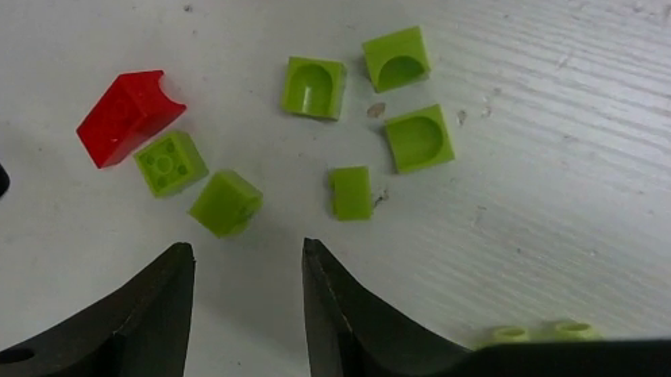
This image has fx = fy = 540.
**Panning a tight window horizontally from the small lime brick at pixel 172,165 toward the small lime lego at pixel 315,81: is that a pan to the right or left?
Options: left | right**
right

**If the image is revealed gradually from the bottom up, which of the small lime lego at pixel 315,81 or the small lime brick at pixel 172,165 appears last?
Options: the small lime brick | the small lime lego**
the small lime lego

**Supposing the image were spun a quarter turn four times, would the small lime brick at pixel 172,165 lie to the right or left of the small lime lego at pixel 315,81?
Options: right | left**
left

